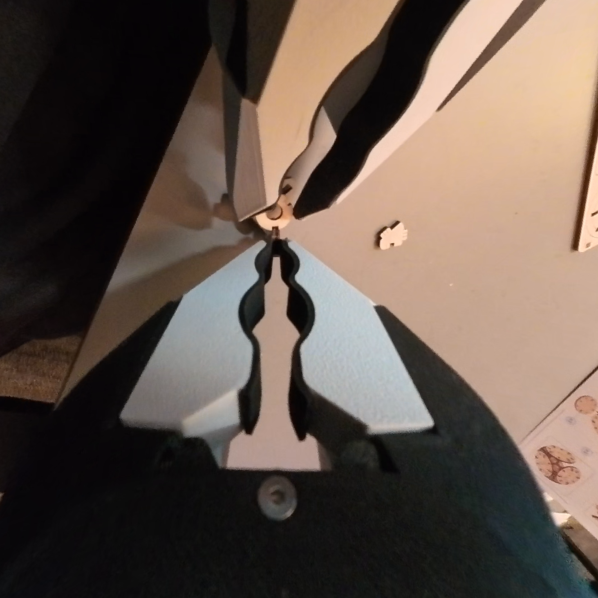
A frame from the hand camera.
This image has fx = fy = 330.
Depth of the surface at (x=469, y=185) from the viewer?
18.6 cm.
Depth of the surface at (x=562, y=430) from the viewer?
37.5 cm.
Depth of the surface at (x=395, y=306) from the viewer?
22.0 cm.
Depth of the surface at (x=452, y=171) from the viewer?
17.8 cm.
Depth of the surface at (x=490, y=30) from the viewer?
8.6 cm.
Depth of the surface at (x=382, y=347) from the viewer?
8.4 cm.
